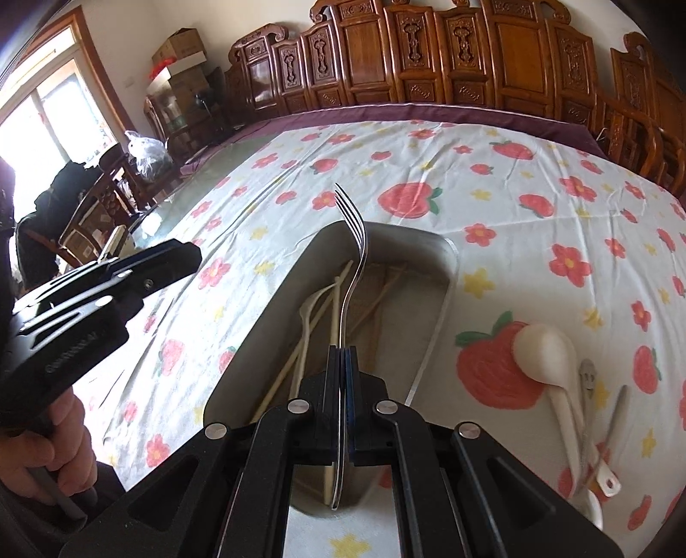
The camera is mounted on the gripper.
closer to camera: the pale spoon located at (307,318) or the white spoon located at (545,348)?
the white spoon

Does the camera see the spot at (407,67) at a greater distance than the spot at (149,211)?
yes

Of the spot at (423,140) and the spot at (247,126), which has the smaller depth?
the spot at (423,140)

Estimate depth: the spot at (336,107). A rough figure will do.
~1122 mm

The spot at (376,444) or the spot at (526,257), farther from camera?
the spot at (526,257)

